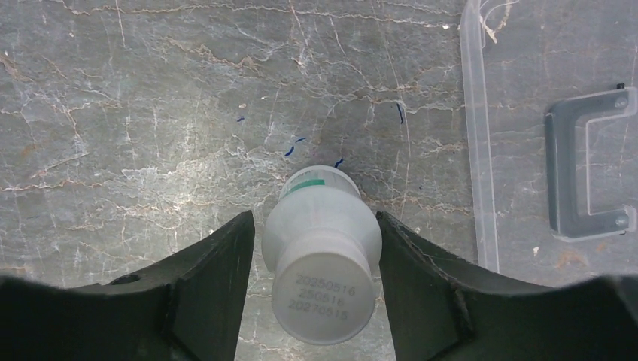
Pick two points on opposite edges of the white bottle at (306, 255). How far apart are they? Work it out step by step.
Real size ≈ 4.2 cm
Edge pixels: (263, 255), (380, 255)
Size in pixels = 380 - 263 = 117 px
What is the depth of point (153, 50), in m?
0.169
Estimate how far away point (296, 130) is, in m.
0.177
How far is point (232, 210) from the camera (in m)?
0.185
